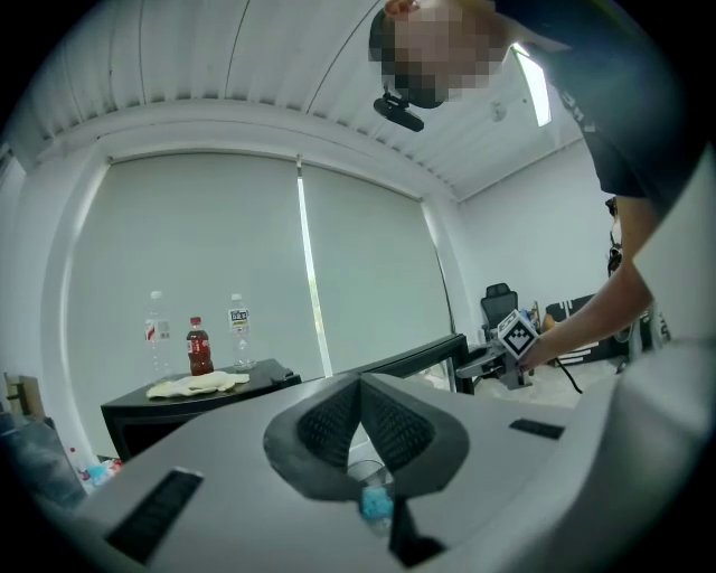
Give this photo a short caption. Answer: Gripper camera view of a white room with a person leaning over
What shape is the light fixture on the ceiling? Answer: A long, narrow rectangle
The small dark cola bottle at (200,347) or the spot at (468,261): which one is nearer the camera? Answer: The small dark cola bottle at (200,347)
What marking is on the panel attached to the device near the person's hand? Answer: It has a black-and-white square pattern, like a printed fiducial marker.
